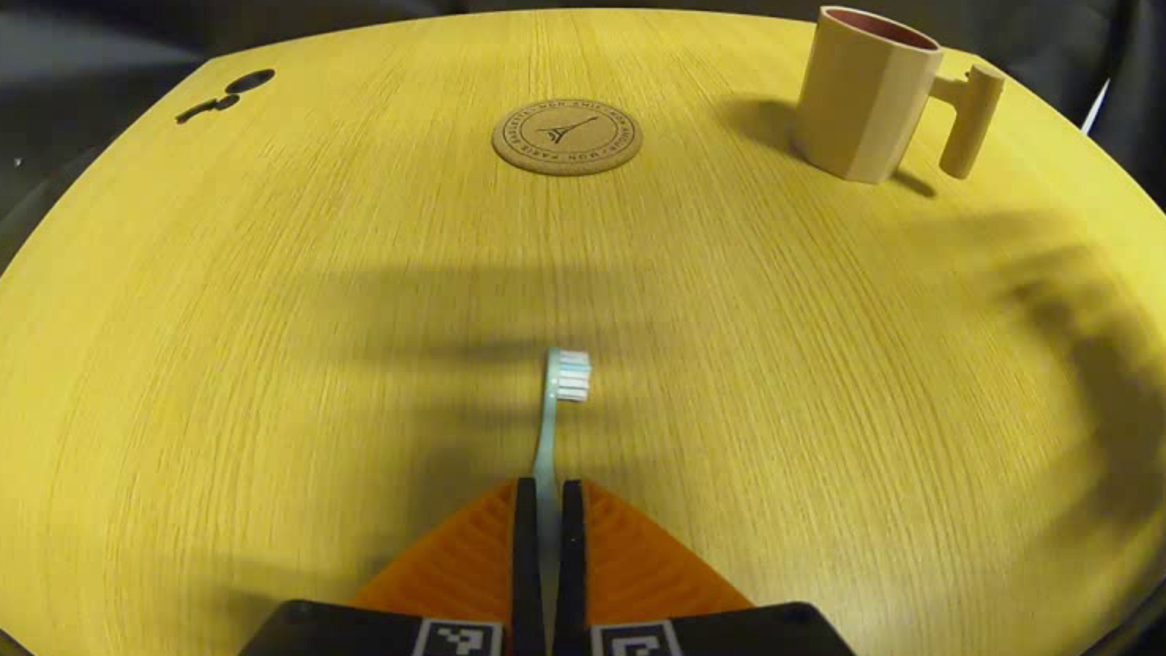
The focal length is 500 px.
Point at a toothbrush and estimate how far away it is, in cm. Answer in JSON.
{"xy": [557, 376], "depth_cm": 17.8}
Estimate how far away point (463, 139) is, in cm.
30.8
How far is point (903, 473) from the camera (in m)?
0.14
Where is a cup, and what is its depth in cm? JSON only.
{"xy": [868, 117], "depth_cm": 22.9}
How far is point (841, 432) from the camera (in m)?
0.16
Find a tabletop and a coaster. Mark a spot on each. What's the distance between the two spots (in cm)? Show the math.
Tabletop: at (257, 324), depth ≈ 20.3 cm
Coaster: at (568, 136), depth ≈ 30.5 cm
Difference in the image plane ≈ 19.1 cm
Depth difference = 30.5 - 20.3 = 10.2 cm
Straight-line distance = √(difference in the image plane² + depth difference²) = √(19.1² + 10.2²) = 21.7 cm
